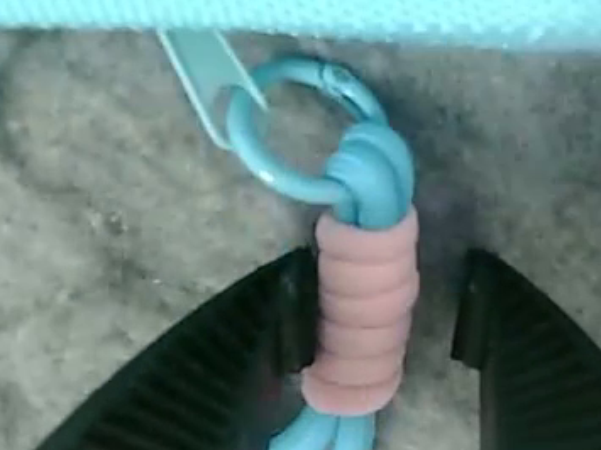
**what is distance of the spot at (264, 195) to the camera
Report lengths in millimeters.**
About 119 mm

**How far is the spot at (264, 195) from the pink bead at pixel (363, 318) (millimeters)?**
About 24 mm

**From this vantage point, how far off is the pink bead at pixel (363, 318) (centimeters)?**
About 11.2 cm

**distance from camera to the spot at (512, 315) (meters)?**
About 0.107 m

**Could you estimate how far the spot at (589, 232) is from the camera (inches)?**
About 4.6 in

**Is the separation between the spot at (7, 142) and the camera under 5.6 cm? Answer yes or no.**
No

